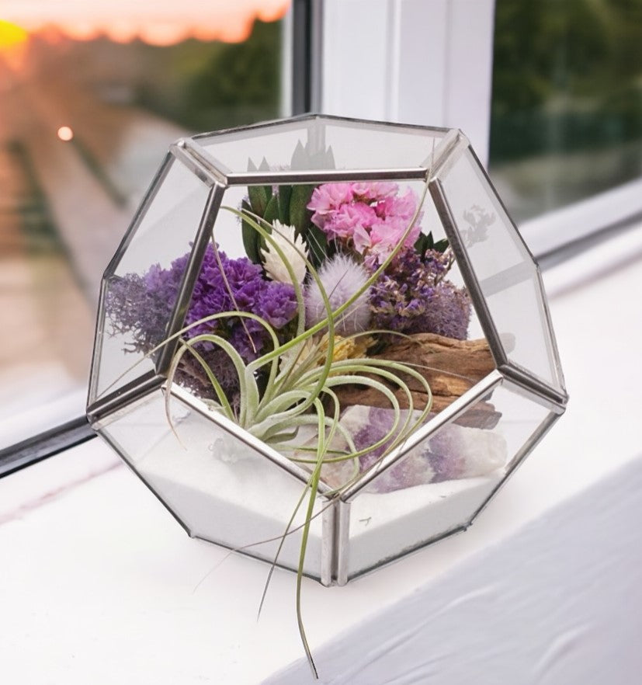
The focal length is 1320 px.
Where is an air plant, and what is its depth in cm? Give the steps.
Pixel: (309, 369)
Opposite edges: (289, 233), (313, 672)
Apparent span = sqrt((313 - 289)^2 + (672 - 233)^2) = 440 px
Real span ≈ 13.7 cm
Depth = focal length * real span / apparent span = 1320 * 13.7 / 440 = 41.1 cm
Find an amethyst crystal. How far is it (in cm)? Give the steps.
Pixel: (422, 458)
Opposite edges: (326, 466), (506, 457)
Apparent span = sqrt((506 - 326)^2 + (466 - 457)^2) = 180 px
Real span ≈ 5.7 cm
Depth = focal length * real span / apparent span = 1320 * 5.7 / 180 = 41.8 cm
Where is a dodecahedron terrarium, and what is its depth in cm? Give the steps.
Pixel: (324, 341)
Opposite edges: (103, 279), (561, 411)
Apparent span = sqrt((561 - 103)^2 + (411 - 279)^2) = 477 px
Real span ≈ 15.1 cm
Depth = focal length * real span / apparent span = 1320 * 15.1 / 477 = 41.8 cm
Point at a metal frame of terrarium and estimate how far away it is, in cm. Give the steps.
Pixel: (463, 262)
Opposite edges: (133, 224), (545, 433)
Apparent span = sqrt((545 - 133)^2 + (433 - 224)^2) = 462 px
Real span ≈ 14.5 cm
Depth = focal length * real span / apparent span = 1320 * 14.5 / 462 = 41.4 cm
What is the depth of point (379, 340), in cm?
42.3
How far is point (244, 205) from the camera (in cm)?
41.7
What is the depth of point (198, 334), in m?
0.41
